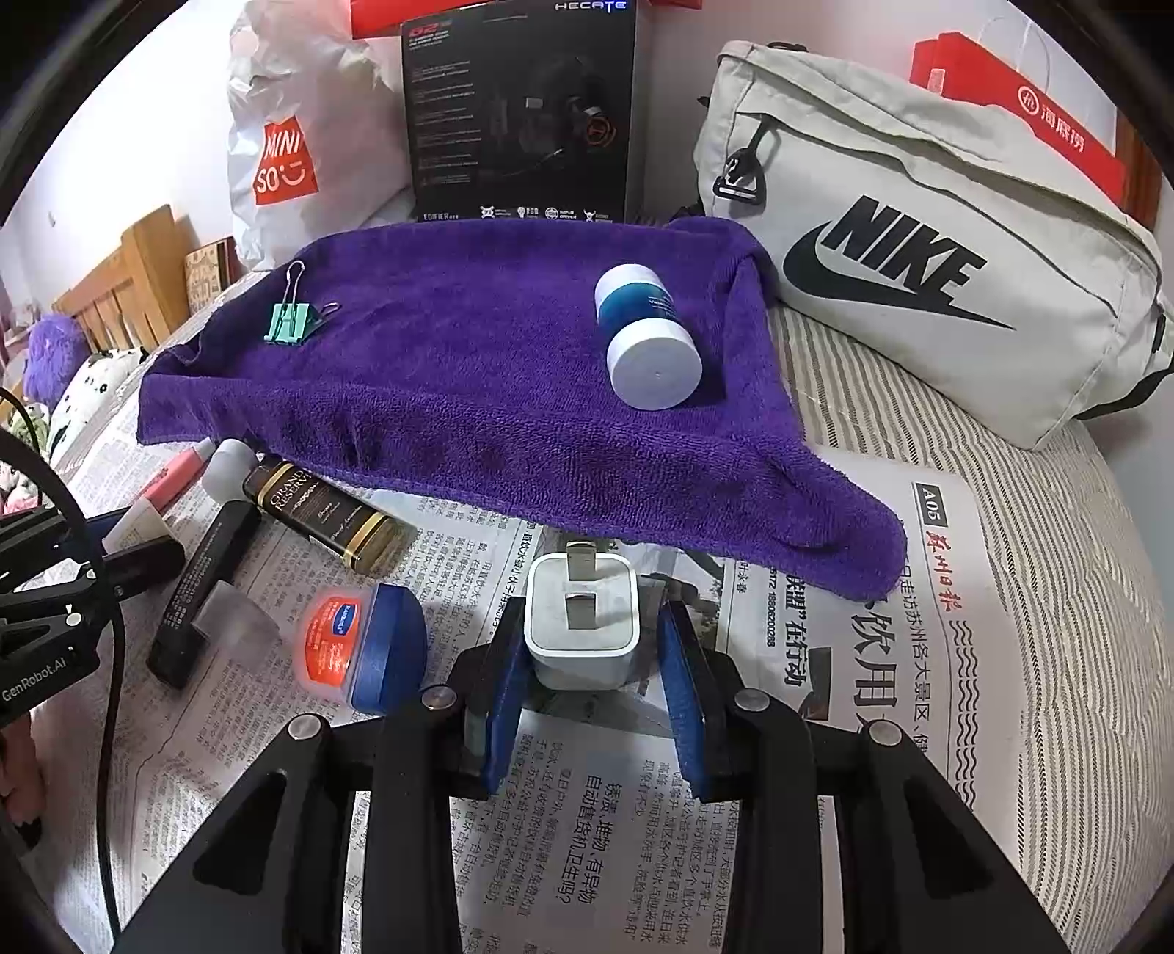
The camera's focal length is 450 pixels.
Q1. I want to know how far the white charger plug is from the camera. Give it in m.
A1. Approximately 0.099 m

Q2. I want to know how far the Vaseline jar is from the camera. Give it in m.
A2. Approximately 0.098 m

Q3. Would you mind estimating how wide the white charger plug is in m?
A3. Approximately 0.027 m

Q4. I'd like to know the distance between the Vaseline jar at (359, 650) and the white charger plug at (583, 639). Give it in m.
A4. Approximately 0.057 m

